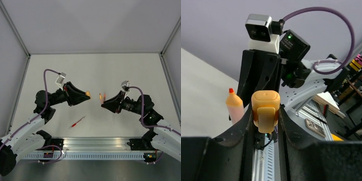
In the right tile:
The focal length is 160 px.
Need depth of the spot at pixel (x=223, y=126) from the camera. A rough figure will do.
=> The depth is 52 cm.
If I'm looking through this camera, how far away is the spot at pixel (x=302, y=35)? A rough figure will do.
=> 73 cm or so.
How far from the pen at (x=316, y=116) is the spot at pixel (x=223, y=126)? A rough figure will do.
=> approx 72 cm
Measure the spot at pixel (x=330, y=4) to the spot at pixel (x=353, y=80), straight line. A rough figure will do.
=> Close to 439 cm.
